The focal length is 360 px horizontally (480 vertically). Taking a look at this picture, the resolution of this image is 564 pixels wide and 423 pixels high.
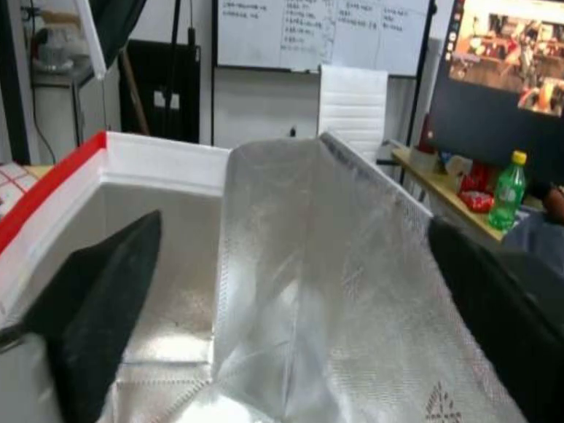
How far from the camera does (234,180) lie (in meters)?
0.32

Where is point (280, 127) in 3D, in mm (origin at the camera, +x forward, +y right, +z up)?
(2754, -17, 489)

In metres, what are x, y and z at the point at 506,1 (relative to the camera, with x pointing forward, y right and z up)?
(1.042, 0.643, 0.453)

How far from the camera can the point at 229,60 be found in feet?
7.52

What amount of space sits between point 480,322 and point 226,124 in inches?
103.92

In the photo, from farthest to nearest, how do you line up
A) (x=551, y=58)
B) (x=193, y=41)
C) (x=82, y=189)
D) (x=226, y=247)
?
(x=193, y=41), (x=551, y=58), (x=226, y=247), (x=82, y=189)

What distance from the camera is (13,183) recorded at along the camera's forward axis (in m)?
1.01

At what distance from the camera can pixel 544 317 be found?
0.08 m

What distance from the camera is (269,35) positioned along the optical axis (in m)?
2.29

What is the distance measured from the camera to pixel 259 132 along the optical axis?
107.61 inches

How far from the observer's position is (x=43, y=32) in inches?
58.75

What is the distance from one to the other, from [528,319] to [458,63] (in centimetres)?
114.9

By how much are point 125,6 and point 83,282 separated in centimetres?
112.5

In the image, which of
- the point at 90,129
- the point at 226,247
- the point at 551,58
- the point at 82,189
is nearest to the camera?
the point at 82,189

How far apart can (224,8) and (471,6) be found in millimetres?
1529

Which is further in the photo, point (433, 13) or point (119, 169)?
point (433, 13)

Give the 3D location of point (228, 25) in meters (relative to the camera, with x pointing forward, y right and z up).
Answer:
(2.214, -0.344, 0.882)

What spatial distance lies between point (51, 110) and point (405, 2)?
86.17 inches

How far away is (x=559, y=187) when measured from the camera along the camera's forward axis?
3.524 feet

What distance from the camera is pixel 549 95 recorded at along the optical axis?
3.423 ft

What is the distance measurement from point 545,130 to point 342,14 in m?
1.57

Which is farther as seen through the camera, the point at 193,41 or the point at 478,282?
the point at 193,41
